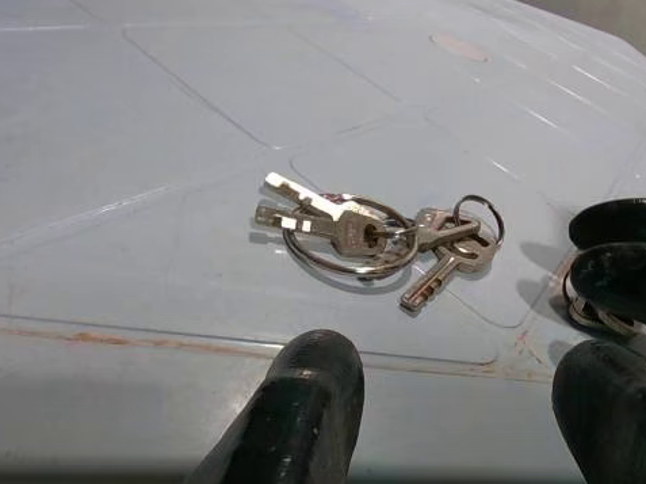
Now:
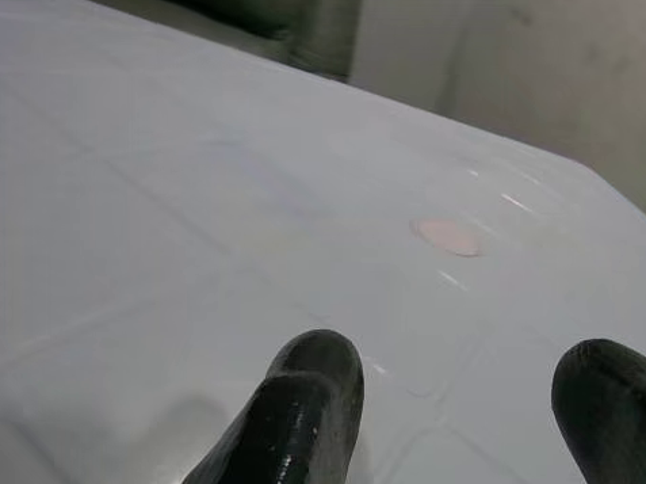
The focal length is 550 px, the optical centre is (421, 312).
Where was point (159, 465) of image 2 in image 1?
[178, 88]
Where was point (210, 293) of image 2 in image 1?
[219, 32]
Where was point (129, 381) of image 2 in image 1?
[159, 55]
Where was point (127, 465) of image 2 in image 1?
[158, 84]
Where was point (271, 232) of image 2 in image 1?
[272, 14]
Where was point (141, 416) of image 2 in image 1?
[167, 69]
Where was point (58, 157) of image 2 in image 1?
out of view
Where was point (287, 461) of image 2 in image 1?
on the gripper
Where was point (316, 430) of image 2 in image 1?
on the gripper
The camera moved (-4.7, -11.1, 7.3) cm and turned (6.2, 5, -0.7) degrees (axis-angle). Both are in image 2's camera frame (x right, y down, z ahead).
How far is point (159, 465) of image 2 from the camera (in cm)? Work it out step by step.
Same point in image 1: (178, 88)
Lens distortion: small
Corrected for the turn = (178, 88) rotated by (-6.2, -5, 0.7) degrees = (131, 144)
Parallax in y = 144 - 465 = -321 px
Pixels from centre = 144 - 312 = -168 px
Depth = (focal length · move down - pixels from centre · move ahead) / parallax = (550 · (-11.1) - (-168) · 7.3) / (-321) = (-6105 - (-1226.4)) / (-321) = -4878.6 / (-321) = 15.2 cm
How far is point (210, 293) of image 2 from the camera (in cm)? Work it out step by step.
Same point in image 1: (219, 32)
Lens distortion: small
Corrected for the turn = (219, 32) rotated by (-6.2, -5, 0.7) degrees = (177, 92)
Parallax in y = 92 - 293 = -201 px
Pixels from centre = 92 - 312 = -220 px
Depth = (focal length · move down - pixels from centre · move ahead) / parallax = (550 · (-11.1) - (-220) · 7.3) / (-201) = (-6105 - (-1606)) / (-201) = -4499 / (-201) = 22.4 cm
